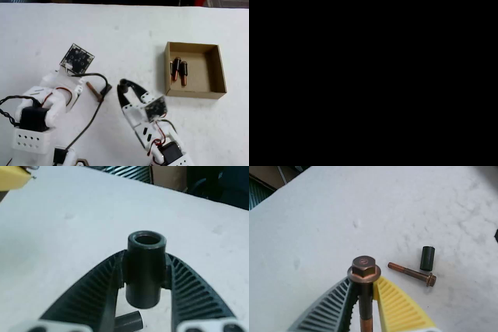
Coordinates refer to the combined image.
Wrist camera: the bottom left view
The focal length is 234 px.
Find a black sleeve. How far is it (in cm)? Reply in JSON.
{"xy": [147, 274], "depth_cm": 11.8}
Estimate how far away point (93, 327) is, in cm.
7.8
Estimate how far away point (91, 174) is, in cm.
59.5
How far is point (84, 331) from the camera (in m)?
0.073
